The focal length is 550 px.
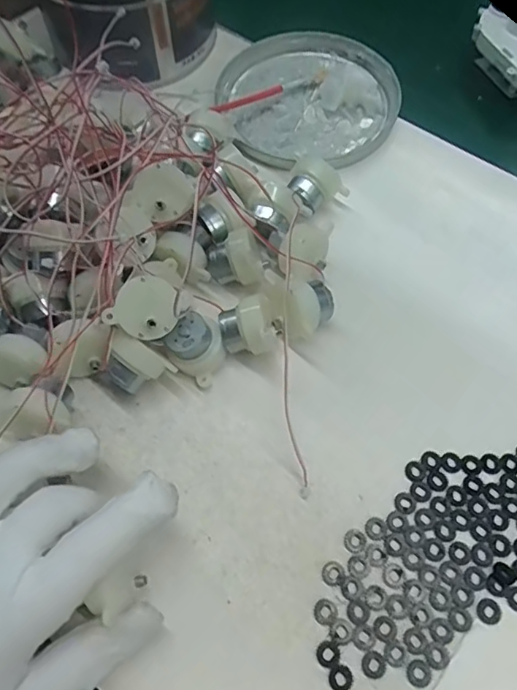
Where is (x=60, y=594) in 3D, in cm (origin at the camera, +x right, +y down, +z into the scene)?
(-7.7, 9.7, 21.6)

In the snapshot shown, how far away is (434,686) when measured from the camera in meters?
0.24

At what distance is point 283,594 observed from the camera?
256mm

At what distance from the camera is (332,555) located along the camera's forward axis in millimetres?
264

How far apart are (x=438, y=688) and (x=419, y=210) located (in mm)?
266

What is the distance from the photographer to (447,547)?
26.5 cm

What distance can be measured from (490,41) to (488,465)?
0.31 meters

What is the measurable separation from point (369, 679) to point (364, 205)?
0.866 feet

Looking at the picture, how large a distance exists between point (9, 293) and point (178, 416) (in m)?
0.11

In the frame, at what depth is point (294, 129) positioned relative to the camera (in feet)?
1.30

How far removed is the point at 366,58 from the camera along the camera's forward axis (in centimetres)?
42.4

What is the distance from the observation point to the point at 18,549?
22.2cm

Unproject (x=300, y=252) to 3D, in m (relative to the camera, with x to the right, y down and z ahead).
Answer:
(0.024, -0.052, 0.313)

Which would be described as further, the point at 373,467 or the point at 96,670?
the point at 373,467

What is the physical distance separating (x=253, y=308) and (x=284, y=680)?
17.3 centimetres

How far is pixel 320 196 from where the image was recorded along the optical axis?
0.35 m

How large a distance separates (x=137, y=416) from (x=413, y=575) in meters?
0.16

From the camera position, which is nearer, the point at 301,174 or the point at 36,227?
the point at 36,227

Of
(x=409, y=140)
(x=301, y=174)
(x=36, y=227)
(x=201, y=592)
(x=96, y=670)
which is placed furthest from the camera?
(x=409, y=140)

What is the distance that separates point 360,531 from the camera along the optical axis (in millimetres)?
269

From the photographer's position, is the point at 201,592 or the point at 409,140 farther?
the point at 409,140

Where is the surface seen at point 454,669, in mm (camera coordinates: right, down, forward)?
(85, 141, 241)

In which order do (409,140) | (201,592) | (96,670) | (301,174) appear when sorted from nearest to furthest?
(96,670) < (201,592) < (301,174) < (409,140)
